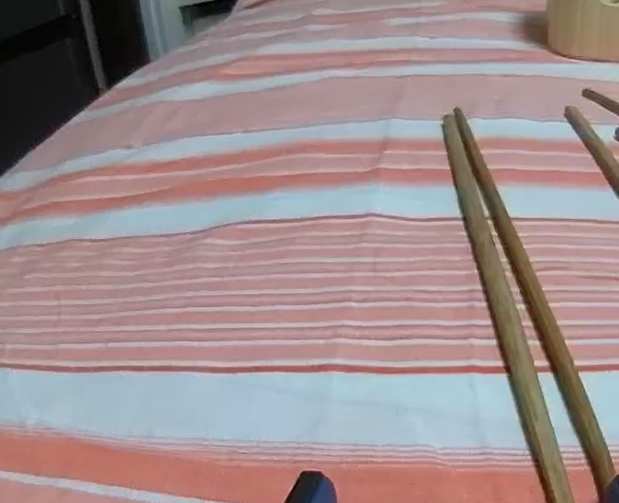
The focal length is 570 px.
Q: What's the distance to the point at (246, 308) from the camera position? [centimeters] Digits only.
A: 17.3
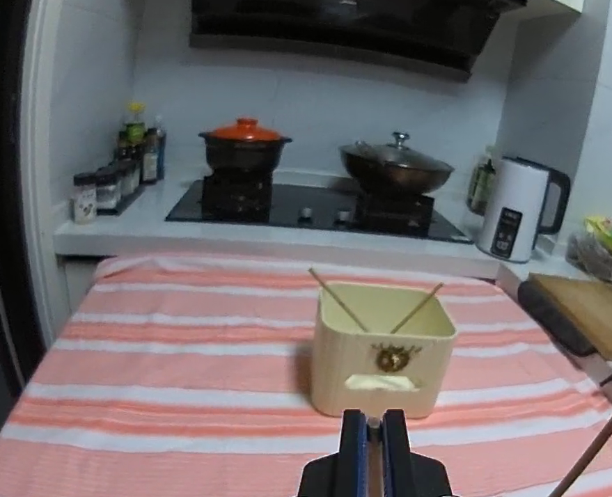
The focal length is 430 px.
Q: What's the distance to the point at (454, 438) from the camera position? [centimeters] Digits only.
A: 43.3
